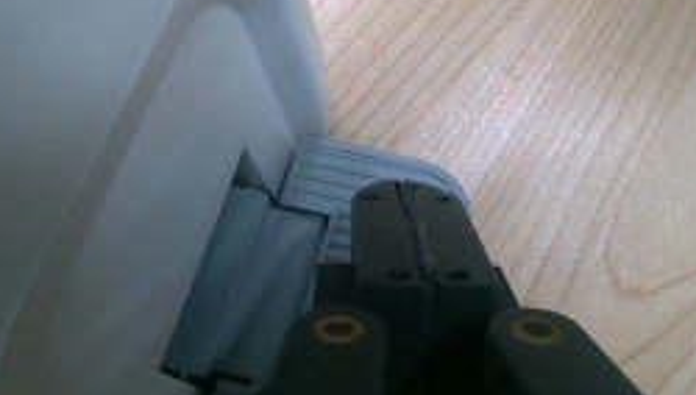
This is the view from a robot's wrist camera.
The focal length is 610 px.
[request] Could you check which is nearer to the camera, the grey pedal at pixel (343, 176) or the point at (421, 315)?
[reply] point at (421, 315)
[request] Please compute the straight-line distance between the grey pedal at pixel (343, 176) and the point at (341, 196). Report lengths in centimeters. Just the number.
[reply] 0.5
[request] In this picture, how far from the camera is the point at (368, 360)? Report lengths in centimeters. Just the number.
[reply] 6.4
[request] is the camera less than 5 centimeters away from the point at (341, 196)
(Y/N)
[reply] N
